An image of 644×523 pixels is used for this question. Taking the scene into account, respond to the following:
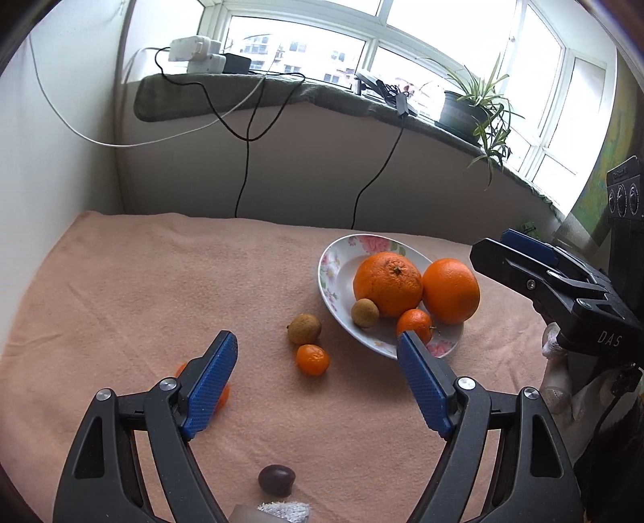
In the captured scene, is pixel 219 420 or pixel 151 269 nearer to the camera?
pixel 219 420

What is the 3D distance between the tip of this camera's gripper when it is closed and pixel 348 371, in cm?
9.9

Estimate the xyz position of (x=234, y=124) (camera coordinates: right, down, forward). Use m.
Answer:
(-0.137, -0.238, 0.348)

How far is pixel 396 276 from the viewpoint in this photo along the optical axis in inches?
8.82

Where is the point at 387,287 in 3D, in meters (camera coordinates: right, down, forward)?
(0.065, 0.018, 0.220)

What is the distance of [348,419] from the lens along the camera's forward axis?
0.559ft

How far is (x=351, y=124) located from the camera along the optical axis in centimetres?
38.9

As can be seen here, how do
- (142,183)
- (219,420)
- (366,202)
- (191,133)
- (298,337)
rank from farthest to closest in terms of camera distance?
(366,202) > (142,183) > (191,133) > (298,337) > (219,420)

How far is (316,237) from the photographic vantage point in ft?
1.118

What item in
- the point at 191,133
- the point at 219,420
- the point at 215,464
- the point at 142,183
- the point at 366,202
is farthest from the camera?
the point at 366,202

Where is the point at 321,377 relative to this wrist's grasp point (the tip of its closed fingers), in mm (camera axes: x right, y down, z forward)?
(4, 59, 66)

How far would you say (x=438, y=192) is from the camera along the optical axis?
526mm

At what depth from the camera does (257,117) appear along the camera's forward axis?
349 mm

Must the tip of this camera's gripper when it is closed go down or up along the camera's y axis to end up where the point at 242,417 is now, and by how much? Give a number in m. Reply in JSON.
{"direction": "down", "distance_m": 0.078}

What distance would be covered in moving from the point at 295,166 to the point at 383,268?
285 mm

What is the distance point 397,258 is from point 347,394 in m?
0.138

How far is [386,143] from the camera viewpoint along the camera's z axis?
42.4cm

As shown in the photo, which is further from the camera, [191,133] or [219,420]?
[191,133]

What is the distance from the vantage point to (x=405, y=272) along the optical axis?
0.228 m

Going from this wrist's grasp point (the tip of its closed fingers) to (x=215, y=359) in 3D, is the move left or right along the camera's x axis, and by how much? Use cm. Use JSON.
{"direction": "left", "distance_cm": 4.0}

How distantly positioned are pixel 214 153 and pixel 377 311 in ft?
1.212

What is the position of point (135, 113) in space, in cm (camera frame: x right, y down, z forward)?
(-31.2, -26.4, 27.4)

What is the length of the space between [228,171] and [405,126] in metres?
0.347

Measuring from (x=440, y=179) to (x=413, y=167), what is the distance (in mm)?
93

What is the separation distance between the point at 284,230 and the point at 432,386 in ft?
0.945

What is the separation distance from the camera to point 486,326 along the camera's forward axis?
0.948 feet

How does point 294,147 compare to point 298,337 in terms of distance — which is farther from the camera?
point 294,147
